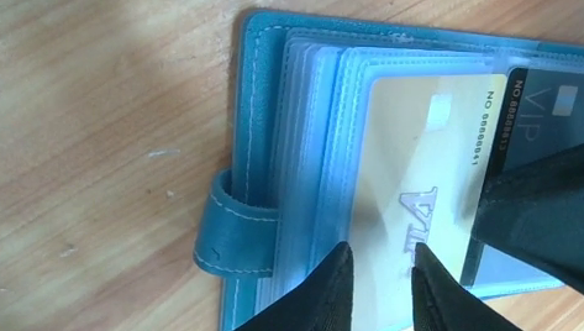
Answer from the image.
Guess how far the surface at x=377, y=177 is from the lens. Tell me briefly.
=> I'd say 14.6 centimeters.
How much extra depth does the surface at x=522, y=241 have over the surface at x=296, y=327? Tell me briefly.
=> Looks like 7.0 centimeters.
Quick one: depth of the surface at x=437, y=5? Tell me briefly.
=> 15.2 centimeters, roughly.
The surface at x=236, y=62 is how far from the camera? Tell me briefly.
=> 13.8 centimeters, roughly.
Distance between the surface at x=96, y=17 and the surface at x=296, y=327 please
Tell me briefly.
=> Approximately 8.1 centimeters.
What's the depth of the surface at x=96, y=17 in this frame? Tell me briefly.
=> Close to 12.4 centimeters.
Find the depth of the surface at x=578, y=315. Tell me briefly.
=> The surface at x=578, y=315 sits about 24.8 centimeters away.
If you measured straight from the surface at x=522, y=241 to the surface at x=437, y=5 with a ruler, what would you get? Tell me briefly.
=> Straight line: 7.6 centimeters.
